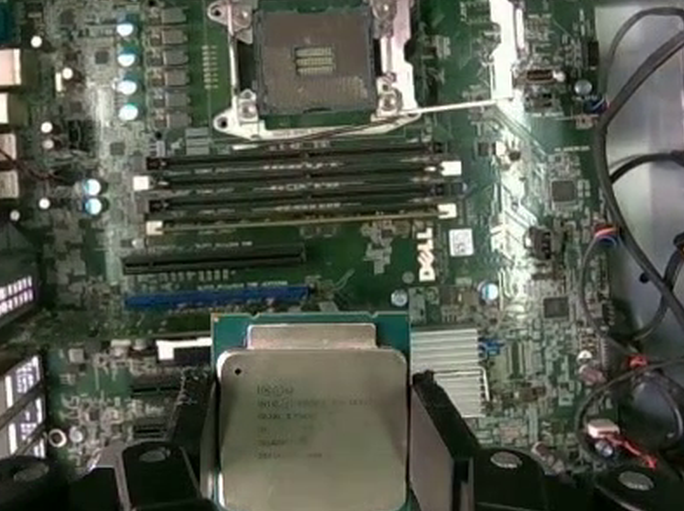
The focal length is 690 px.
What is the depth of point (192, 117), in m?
0.346
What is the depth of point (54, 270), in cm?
34.6
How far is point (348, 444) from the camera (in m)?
0.152
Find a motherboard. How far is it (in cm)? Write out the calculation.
Pixel: (308, 98)
Opposite edges: (6, 184), (589, 164)
Apparent size = sqrt((589 - 6)**2 + (184 - 164)**2) = 583 px
True size ~ 28.8 cm
Distance = focal length * true size / apparent size = 690 * 28.8 / 583 = 34.1 cm
